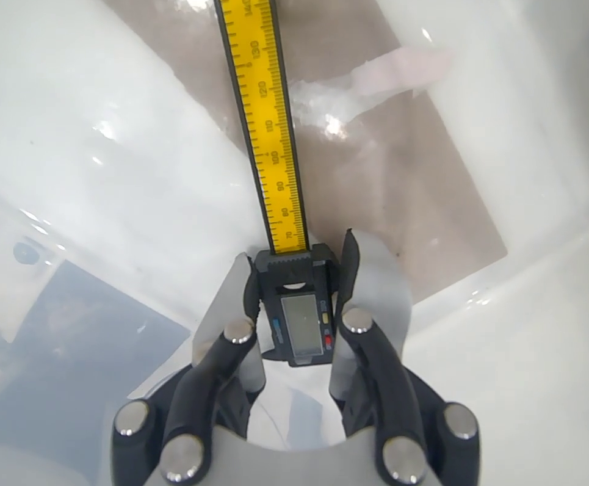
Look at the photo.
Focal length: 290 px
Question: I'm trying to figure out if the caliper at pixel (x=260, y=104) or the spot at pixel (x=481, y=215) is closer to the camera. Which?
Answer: Going with the caliper at pixel (x=260, y=104).

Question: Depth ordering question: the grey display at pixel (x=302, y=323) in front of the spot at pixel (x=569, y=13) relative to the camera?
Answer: no

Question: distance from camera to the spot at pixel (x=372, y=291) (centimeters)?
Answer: Looks like 9.3 centimeters.

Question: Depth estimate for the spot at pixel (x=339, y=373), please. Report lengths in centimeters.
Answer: Its depth is about 8.8 centimeters.

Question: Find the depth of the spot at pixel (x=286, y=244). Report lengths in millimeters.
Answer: Close to 112 millimeters.

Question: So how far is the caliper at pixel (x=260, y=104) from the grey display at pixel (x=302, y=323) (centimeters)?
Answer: Looks like 8.5 centimeters.

